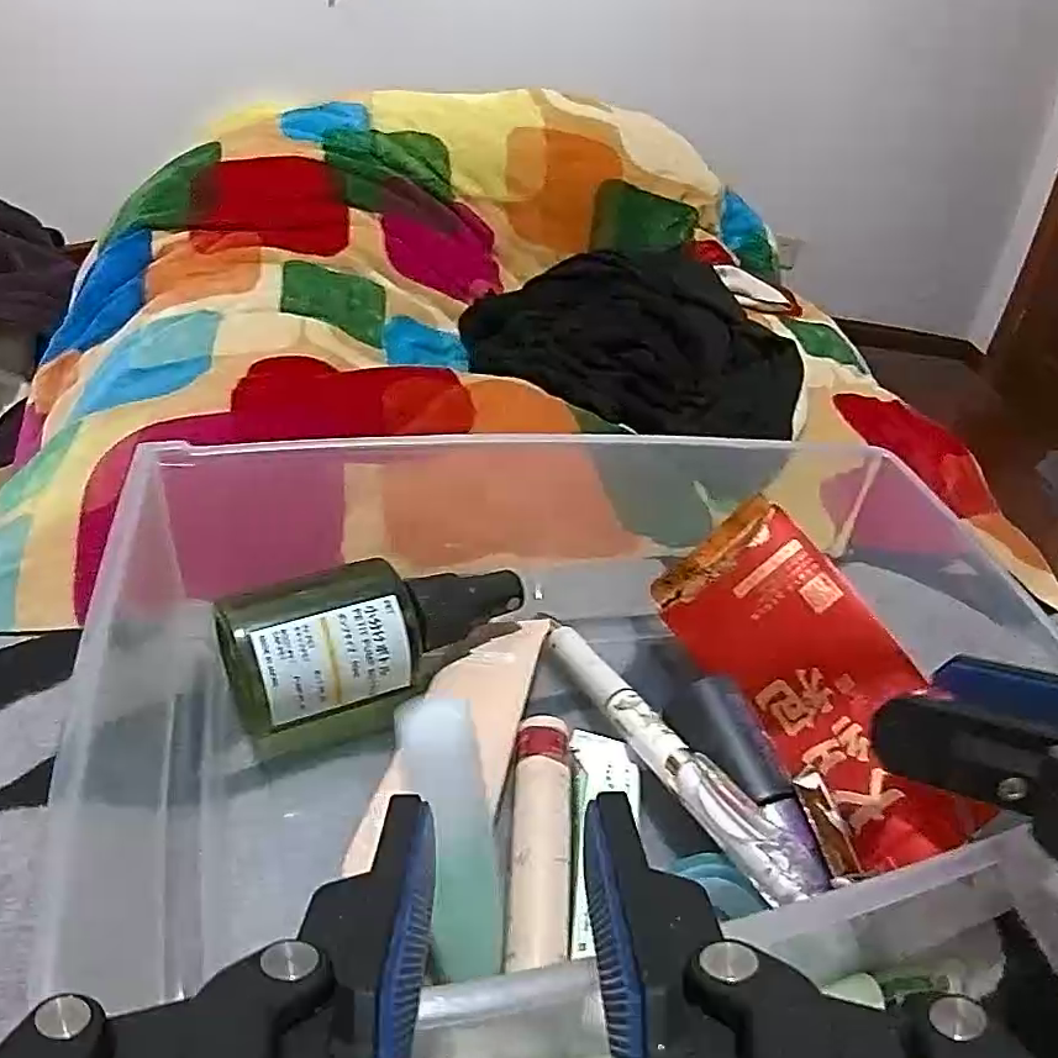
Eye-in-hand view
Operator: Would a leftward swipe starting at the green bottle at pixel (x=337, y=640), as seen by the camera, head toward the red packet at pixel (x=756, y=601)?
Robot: no
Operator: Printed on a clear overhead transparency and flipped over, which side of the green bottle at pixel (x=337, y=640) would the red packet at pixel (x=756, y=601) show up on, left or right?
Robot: left
